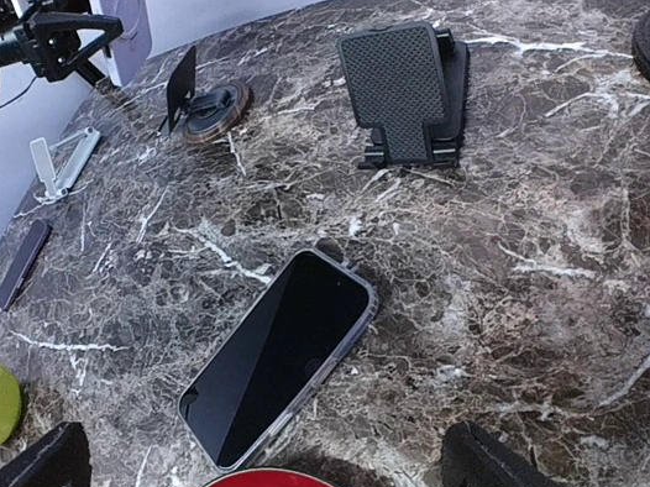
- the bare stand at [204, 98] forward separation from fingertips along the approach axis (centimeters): 43.5
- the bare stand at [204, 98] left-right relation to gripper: left
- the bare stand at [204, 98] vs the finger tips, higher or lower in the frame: higher
